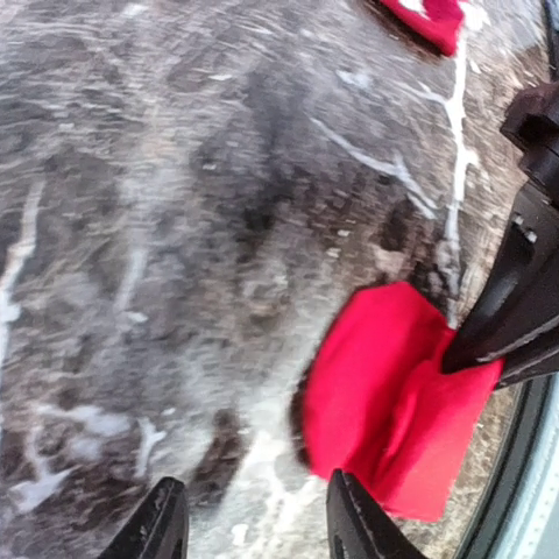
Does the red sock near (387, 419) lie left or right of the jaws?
Right
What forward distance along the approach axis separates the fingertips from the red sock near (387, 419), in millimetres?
About 38 mm
